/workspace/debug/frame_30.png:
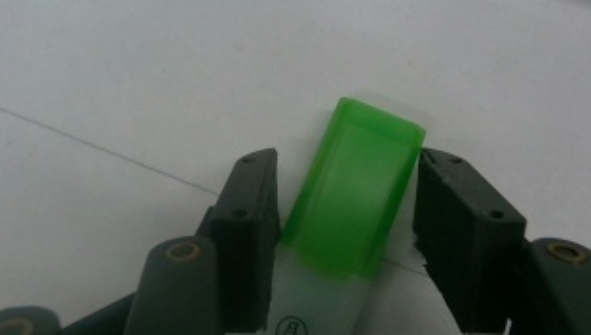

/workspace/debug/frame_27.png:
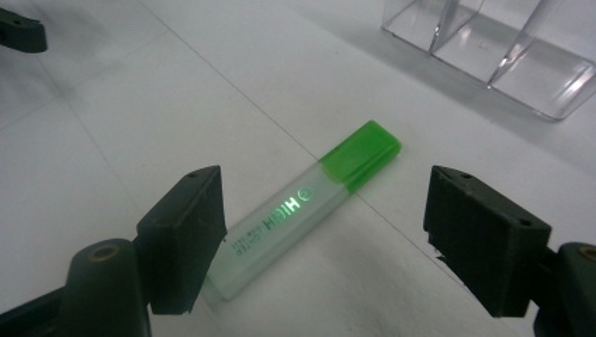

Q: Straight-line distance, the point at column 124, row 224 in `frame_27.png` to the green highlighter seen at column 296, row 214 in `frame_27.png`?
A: Just about 0.10 metres.
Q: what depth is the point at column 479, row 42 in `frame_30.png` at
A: The depth is 0.11 metres.
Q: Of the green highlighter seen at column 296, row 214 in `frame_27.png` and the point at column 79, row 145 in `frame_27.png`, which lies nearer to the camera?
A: the green highlighter seen at column 296, row 214 in `frame_27.png`
